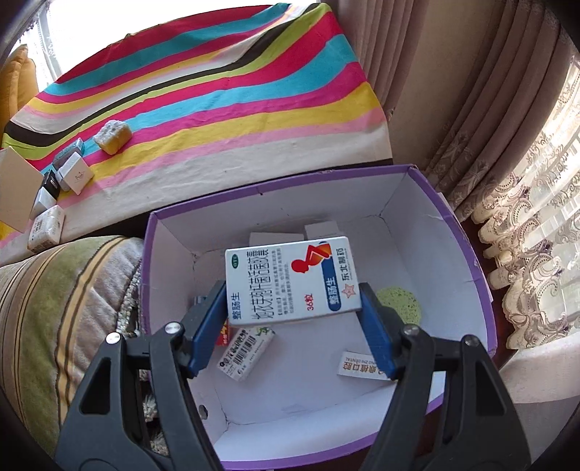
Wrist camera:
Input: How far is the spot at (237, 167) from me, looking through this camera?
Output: Somewhere near 225 mm.
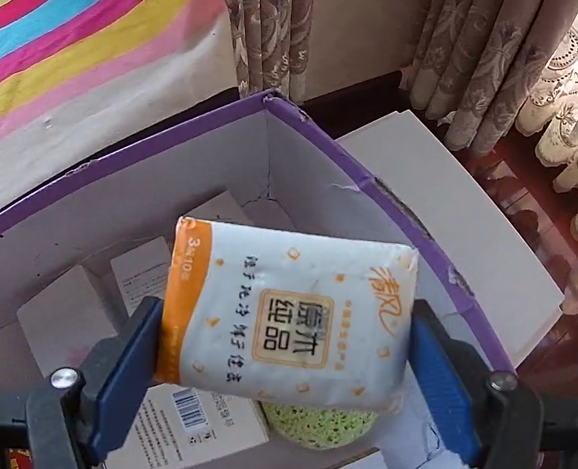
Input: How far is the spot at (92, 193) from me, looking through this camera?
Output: Somewhere near 191 mm.
